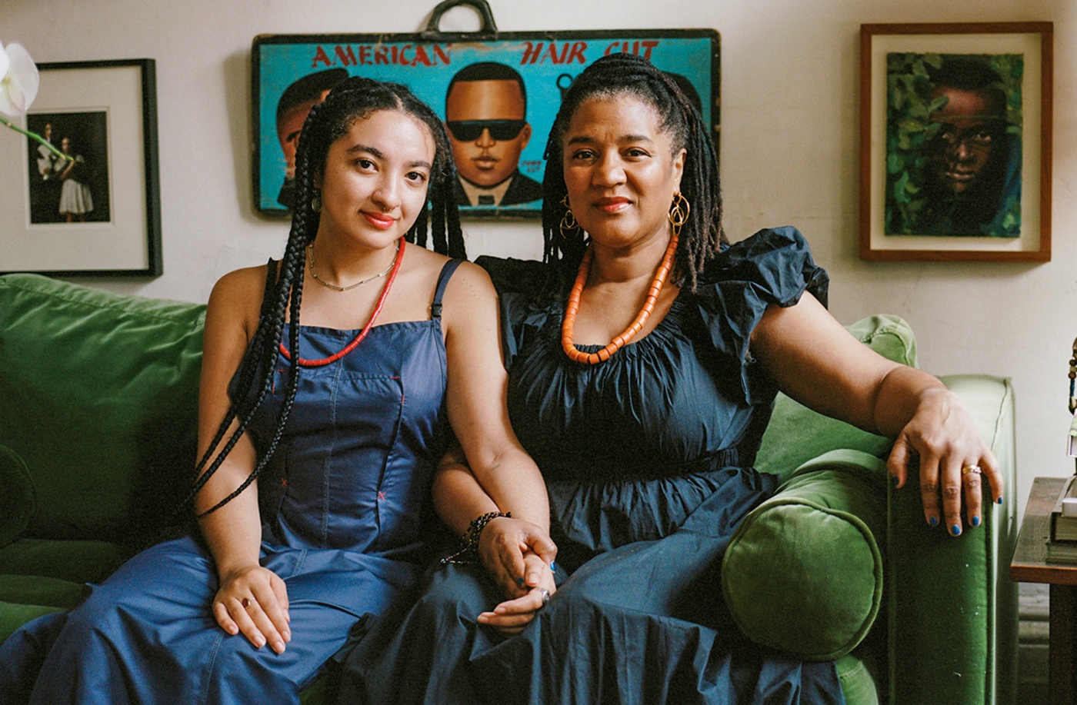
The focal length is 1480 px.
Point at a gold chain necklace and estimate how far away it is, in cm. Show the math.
Pixel: (349, 285)
Edges: (310, 271), (392, 267)
Span in pixels = √((392 − 310)² + (271 − 267)²) = 82 px
True span ≈ 11.1 cm
Depth = focal length × true span / span in pixels = 1480 × 11.1 / 82 = 200.3 cm
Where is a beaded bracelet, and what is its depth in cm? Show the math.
Pixel: (473, 538)
Edges: (444, 564), (497, 511)
Span in pixels = √((497 − 444)² + (564 − 511)²) = 75 px
True span ≈ 9.1 cm
Depth = focal length × true span / span in pixels = 1480 × 9.1 / 75 = 179.6 cm
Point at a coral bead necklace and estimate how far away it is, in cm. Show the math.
Pixel: (635, 323)
Edges: (565, 350), (676, 241)
Span in pixels = √((676 − 565)² + (350 − 241)²) = 156 px
True span ≈ 20.4 cm
Depth = focal length × true span / span in pixels = 1480 × 20.4 / 156 = 193.5 cm
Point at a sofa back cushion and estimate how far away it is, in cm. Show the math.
Pixel: (821, 430)
Edges: (772, 471), (908, 325)
Span in pixels = √((908 − 772)² + (471 − 325)²) = 200 px
True span ≈ 28.0 cm
Depth = focal length × true span / span in pixels = 1480 × 28.0 / 200 = 207.2 cm
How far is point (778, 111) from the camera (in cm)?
238.4
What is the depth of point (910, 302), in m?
2.372
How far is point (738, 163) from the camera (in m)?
2.403
